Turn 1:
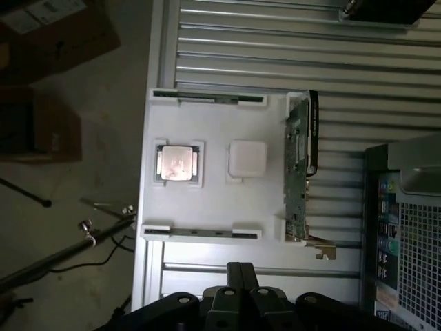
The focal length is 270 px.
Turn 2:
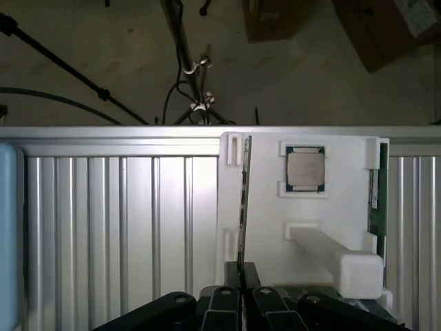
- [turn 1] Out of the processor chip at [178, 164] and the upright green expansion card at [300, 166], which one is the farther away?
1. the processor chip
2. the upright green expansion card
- 1
